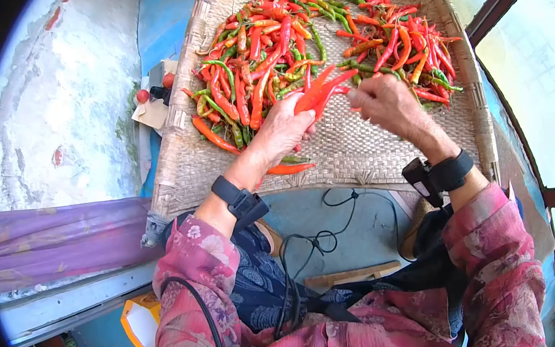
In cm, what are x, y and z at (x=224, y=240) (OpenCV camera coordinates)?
(-7.0, 8.3, 27.7)

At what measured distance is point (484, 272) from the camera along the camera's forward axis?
157 millimetres

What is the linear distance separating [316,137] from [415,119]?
21.3cm

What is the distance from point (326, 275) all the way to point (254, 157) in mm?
557

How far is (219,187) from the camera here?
0.282 m

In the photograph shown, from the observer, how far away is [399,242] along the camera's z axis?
2.031 ft

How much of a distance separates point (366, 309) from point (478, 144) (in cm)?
36.7

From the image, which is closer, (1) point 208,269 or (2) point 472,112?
(1) point 208,269

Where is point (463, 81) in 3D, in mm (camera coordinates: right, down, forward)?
(349, -195, 310)

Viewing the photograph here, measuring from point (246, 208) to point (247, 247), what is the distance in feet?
0.443

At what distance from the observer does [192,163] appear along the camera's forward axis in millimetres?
416

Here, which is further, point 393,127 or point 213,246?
point 213,246

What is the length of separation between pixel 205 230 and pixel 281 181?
0.542ft

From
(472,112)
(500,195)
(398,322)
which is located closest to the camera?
(500,195)

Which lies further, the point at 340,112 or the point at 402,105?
the point at 340,112

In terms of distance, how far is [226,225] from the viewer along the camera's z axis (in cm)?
28.3

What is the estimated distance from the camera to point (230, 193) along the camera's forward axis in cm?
27.5

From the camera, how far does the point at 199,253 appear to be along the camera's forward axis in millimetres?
254

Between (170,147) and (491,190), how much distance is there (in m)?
0.487

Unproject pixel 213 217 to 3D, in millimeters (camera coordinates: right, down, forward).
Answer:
(-80, 52, 274)

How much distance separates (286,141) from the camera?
284 mm

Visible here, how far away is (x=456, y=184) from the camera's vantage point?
0.194m

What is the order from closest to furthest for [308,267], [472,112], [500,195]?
[500,195] < [472,112] < [308,267]
